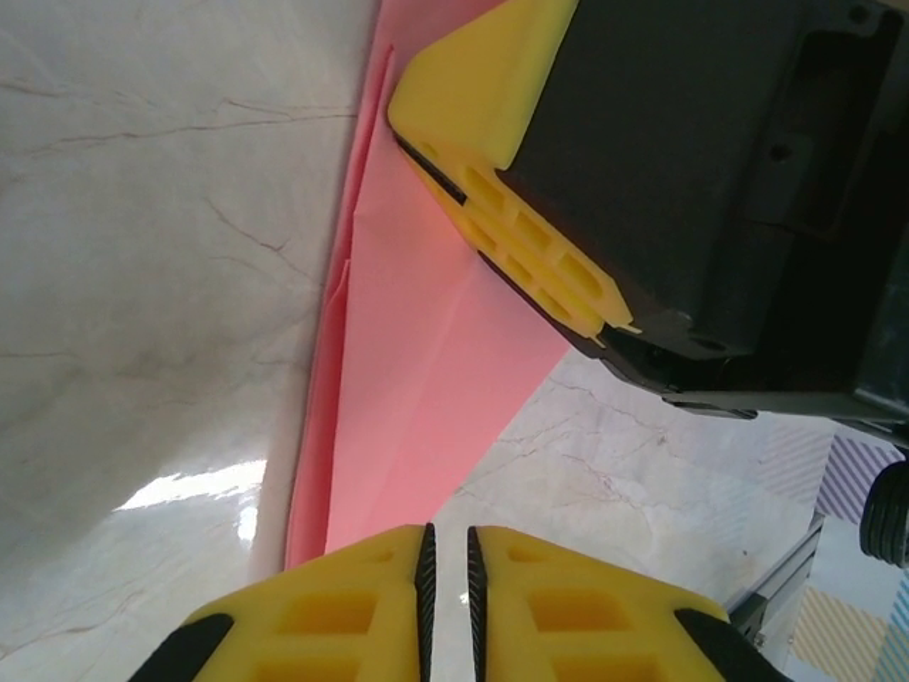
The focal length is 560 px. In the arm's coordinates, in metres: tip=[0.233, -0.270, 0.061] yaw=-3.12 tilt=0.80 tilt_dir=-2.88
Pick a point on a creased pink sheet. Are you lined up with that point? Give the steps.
Creased pink sheet: at (431, 351)
Spot straight below the gripper: (306, 464)
Error right in the image ≈ 0.036 m
Error up in the image ≈ 0.018 m
Image right, in the arm's axes = (cos(yaw), sin(yaw)) = (cos(-3.12), sin(-3.12)) = (-1.000, -0.022)
Image up, in the arm's axes = (-sin(yaw), cos(yaw)) = (0.022, -1.000)
Move = error right × image right + error up × image up = 0.036 × (-1.000, -0.022) + 0.018 × (0.022, -1.000) = (-0.036, -0.019) m
Goal = tip + move = (0.233, -0.270) + (-0.036, -0.019) = (0.197, -0.289) m
Distance to move = √((-0.036)² + (-0.019)²) = 0.041 m
Lined up (within 0.02 m)? 0.041 ≥ 0.02, so no
